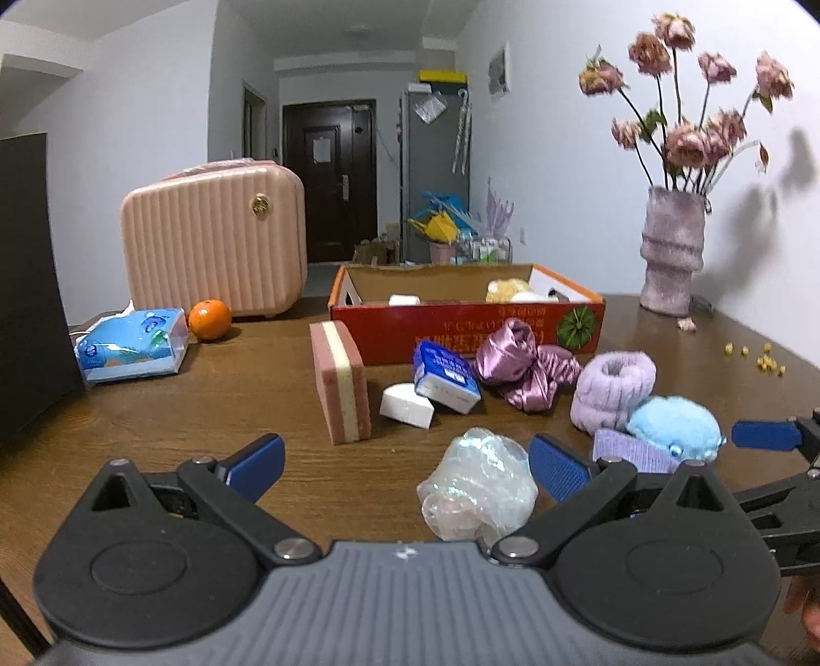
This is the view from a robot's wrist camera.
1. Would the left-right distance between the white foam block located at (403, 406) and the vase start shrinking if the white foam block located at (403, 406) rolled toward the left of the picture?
no
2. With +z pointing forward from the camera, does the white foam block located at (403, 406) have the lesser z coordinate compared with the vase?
yes
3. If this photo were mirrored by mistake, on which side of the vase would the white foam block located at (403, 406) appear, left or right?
right
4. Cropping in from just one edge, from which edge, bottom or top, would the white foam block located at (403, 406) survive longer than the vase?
top
